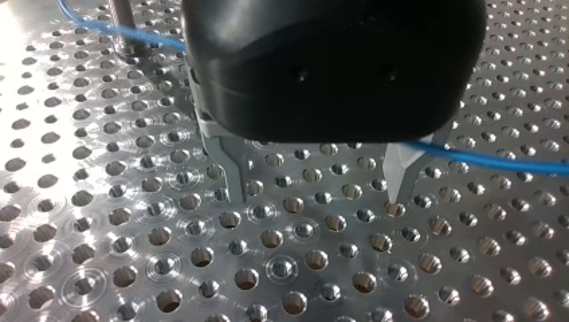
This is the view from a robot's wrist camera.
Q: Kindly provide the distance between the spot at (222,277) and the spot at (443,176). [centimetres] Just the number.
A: 11.4
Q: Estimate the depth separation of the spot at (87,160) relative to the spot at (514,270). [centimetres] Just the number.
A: 2.7
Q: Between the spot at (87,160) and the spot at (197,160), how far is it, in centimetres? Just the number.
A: 5.0
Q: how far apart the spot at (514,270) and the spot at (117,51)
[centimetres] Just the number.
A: 23.9
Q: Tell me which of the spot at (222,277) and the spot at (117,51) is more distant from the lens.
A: spot at (117,51)
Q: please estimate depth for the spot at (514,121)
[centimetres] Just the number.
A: 22.6
